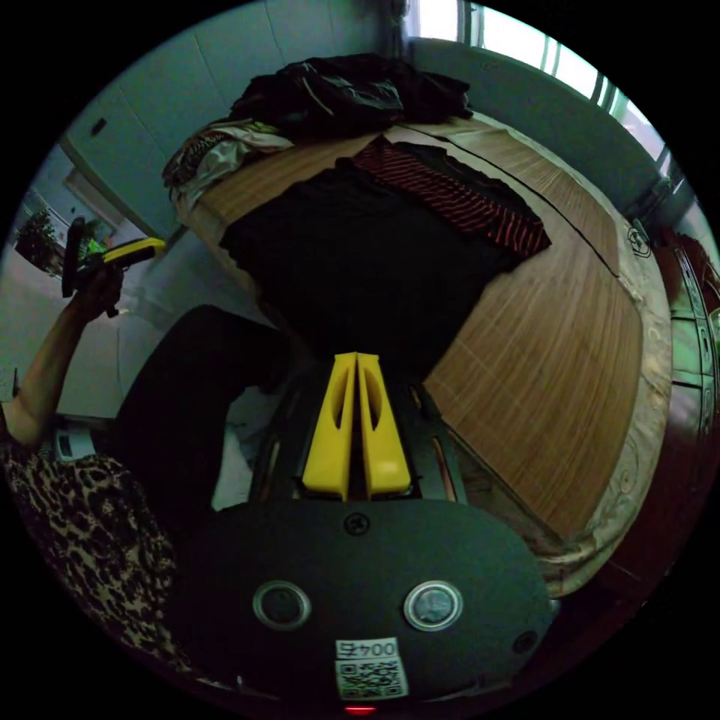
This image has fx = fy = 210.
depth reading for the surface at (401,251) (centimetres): 31.7
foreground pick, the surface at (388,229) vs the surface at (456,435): surface at (456,435)
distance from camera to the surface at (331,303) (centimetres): 30.1
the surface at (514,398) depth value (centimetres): 26.1
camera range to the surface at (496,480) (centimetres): 23.7
